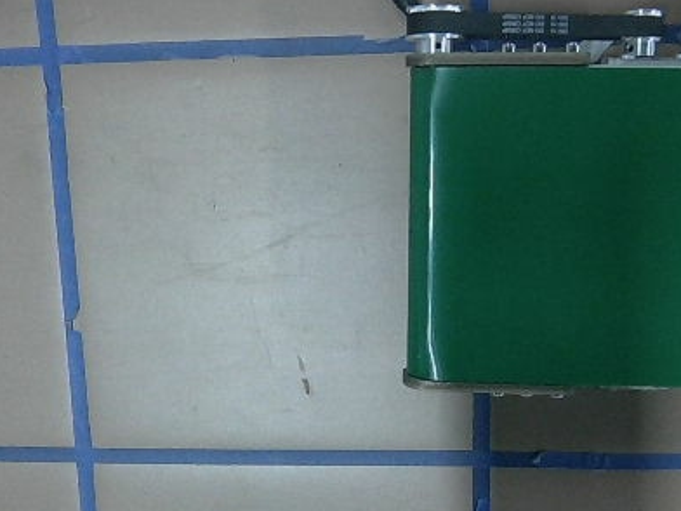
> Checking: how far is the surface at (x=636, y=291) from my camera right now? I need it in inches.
14.7 inches
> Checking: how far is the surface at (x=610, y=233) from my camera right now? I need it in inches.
14.6 inches
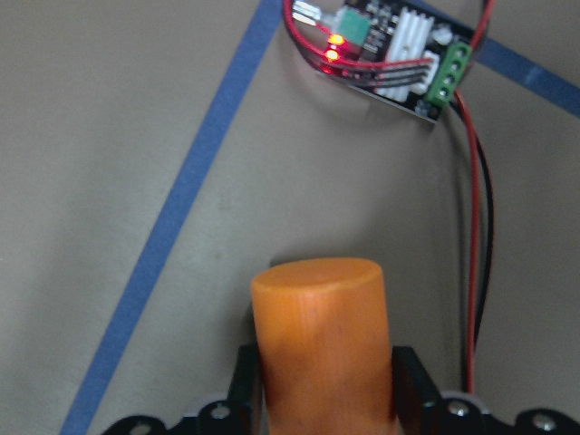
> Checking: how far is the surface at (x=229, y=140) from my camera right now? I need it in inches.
6.5 inches
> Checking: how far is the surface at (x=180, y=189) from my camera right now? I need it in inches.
6.5 inches
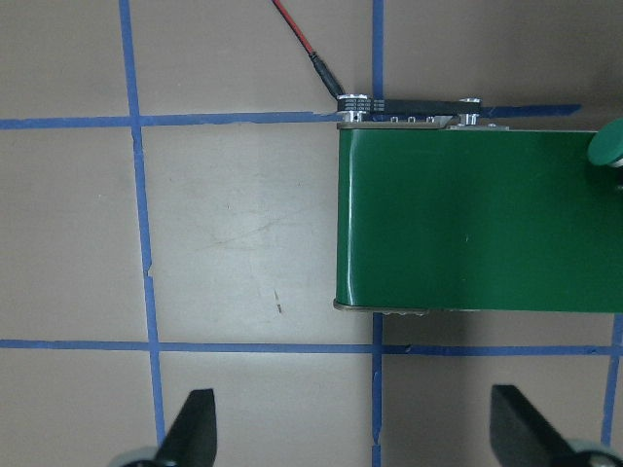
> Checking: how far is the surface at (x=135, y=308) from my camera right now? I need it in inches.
19.0 inches
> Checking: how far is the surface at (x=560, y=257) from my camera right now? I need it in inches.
14.7 inches
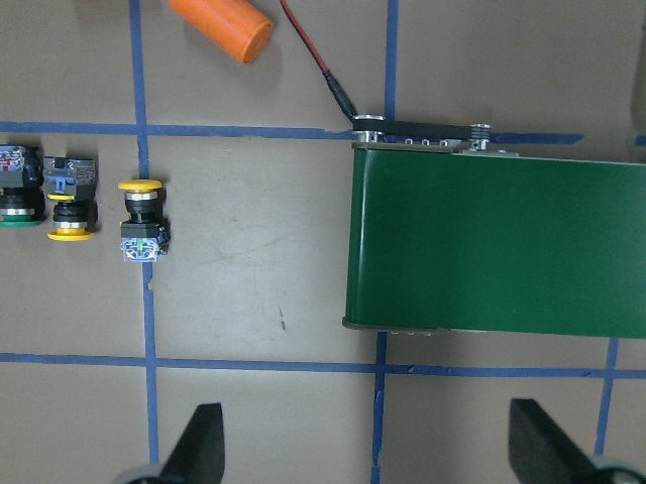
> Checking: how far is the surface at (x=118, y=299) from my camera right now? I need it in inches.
19.0 inches
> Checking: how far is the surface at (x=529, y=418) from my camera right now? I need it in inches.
5.1 inches
